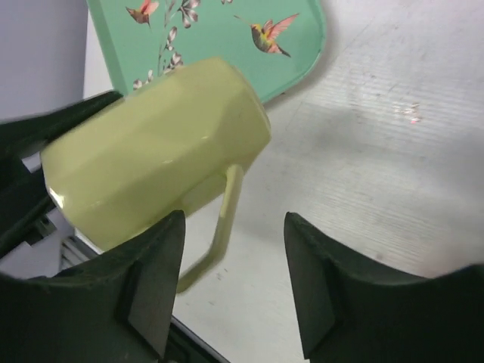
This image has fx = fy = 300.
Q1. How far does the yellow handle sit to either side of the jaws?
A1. Something like 0.8 centimetres left.

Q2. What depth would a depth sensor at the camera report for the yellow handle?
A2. Around 13.7 centimetres.

